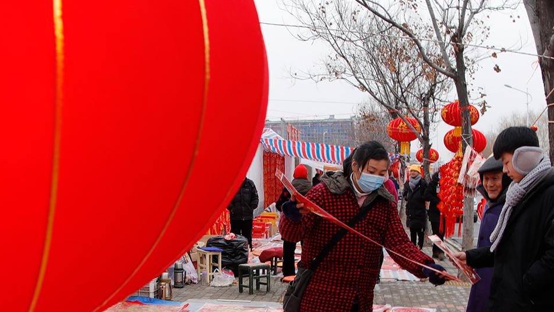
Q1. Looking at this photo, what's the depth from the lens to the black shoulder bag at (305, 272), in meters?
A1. 3.931

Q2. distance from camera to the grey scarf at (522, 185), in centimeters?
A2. 362.5

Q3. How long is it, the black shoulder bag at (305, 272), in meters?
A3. 0.731

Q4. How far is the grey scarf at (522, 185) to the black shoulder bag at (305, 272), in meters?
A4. 1.153

